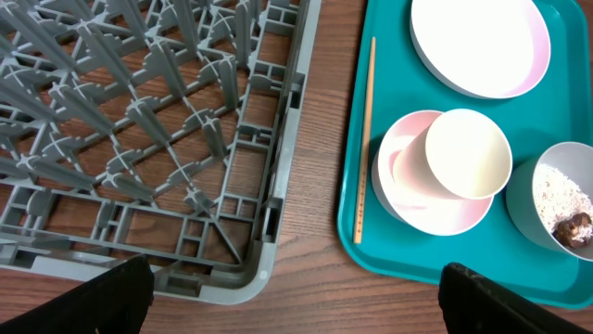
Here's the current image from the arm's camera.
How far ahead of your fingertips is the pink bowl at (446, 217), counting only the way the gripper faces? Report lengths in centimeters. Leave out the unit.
16.5
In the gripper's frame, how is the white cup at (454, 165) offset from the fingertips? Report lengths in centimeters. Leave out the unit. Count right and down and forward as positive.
12.5, 3.1, 14.5
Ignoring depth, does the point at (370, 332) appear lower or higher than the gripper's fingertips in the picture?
Lower.
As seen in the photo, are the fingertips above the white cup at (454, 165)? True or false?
False.
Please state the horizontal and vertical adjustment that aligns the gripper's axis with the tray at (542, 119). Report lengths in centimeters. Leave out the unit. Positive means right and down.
30.7, 3.8
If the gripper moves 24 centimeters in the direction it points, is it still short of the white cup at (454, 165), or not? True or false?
False.
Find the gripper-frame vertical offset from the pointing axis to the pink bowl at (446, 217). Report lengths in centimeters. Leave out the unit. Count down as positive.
9.6
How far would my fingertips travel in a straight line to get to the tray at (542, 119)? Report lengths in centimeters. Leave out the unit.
42.6
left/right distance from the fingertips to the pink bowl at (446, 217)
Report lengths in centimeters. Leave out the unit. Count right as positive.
14.2
